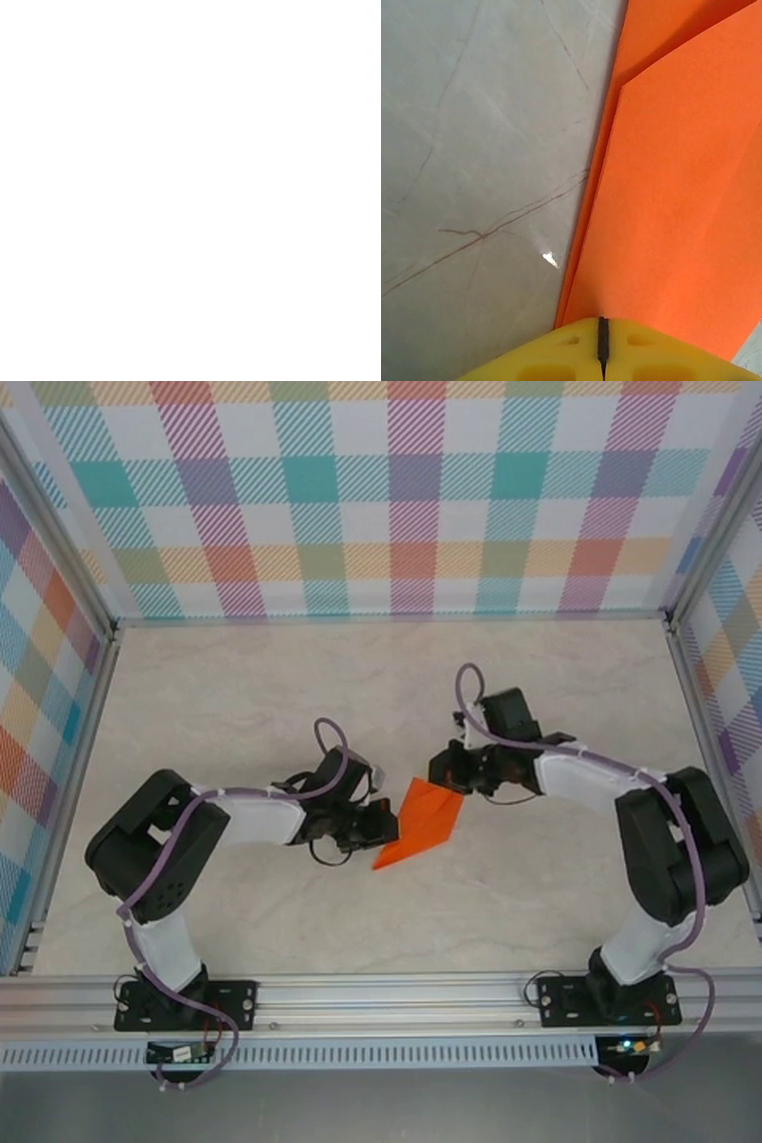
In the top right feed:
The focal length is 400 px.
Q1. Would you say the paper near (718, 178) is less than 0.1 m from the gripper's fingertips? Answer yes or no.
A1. Yes

